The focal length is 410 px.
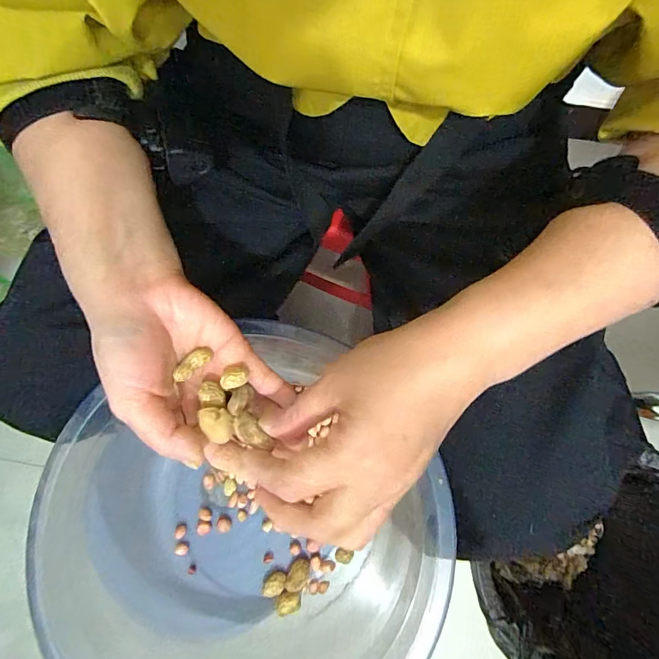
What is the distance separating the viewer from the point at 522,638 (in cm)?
44.2

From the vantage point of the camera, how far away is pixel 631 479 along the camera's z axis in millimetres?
488

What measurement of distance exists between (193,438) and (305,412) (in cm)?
6.3

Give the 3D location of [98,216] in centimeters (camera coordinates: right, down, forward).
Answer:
(-12.8, -6.3, 22.5)

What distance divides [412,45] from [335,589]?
1.432 feet

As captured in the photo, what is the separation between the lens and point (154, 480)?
41.4cm

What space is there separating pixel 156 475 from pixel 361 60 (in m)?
0.40

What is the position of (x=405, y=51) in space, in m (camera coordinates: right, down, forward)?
(0.033, -0.118, 0.168)

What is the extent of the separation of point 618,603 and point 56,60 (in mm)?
696

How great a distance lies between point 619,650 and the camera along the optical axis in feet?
1.47

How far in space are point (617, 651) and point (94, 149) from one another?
66.8 centimetres

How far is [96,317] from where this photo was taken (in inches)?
8.57

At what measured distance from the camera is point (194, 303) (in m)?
0.24

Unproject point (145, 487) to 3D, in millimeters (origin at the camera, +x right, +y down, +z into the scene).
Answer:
(-180, 155, 410)

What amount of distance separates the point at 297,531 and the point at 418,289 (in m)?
0.23

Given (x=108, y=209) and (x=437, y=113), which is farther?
(x=437, y=113)

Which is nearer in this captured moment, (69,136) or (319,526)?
(319,526)

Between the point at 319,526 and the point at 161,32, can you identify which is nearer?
the point at 319,526

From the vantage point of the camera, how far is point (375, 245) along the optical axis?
365 millimetres

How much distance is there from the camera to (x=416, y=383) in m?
0.19

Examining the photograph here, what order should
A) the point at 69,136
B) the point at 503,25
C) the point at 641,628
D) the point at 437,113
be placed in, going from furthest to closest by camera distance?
1. the point at 641,628
2. the point at 437,113
3. the point at 69,136
4. the point at 503,25

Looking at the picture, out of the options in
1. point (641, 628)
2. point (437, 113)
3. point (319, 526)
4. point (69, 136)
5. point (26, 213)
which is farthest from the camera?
point (26, 213)

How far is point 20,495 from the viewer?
3.051ft
